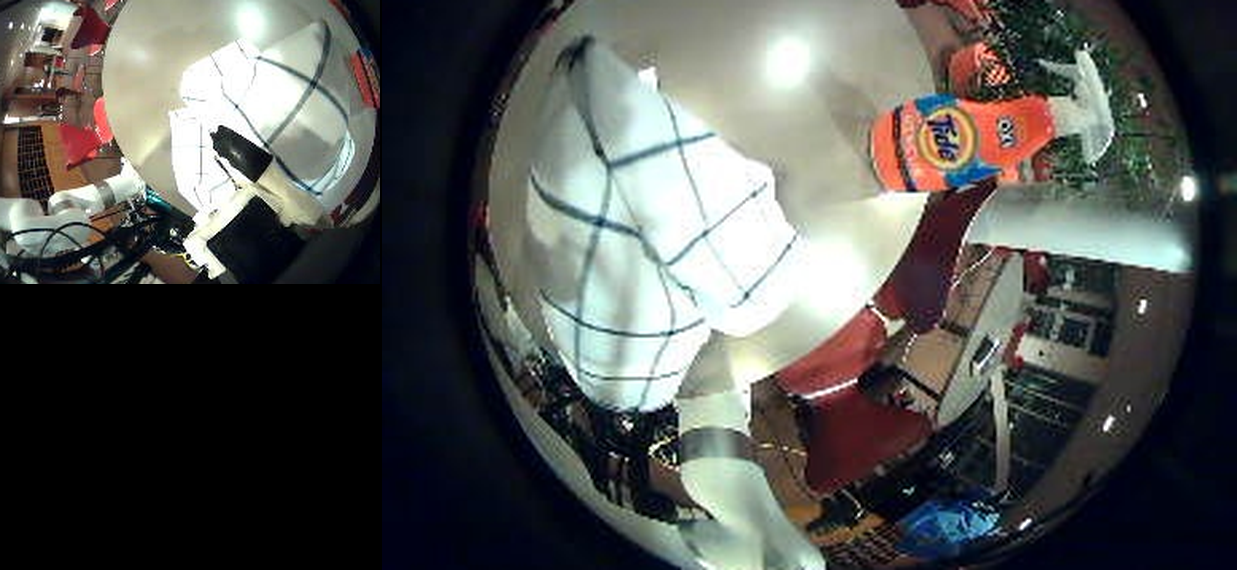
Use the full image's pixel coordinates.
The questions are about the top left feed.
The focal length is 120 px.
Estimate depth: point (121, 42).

30.0 cm.

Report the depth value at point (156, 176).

29.8 cm.

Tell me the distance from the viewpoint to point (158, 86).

26.2 cm.

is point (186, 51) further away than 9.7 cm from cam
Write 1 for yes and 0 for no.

1

